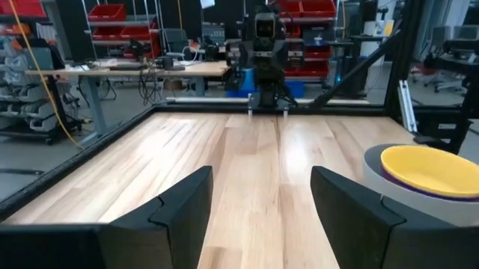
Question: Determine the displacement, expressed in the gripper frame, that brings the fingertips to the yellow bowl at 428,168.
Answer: right: 26.7 cm, then down: 11.1 cm, then forward: 22.3 cm

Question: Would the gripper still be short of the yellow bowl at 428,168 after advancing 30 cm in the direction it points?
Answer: no

